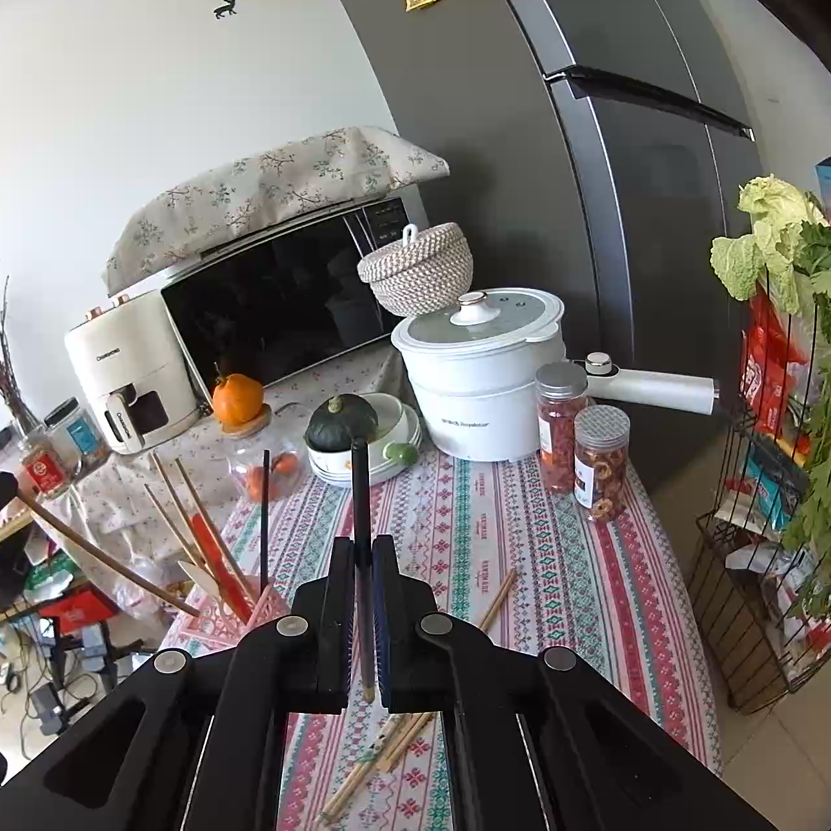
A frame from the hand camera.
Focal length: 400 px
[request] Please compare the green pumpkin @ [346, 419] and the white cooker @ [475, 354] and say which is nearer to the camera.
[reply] the white cooker
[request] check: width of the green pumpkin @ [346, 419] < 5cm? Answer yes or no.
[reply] no
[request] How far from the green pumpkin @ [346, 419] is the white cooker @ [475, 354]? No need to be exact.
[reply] 20cm
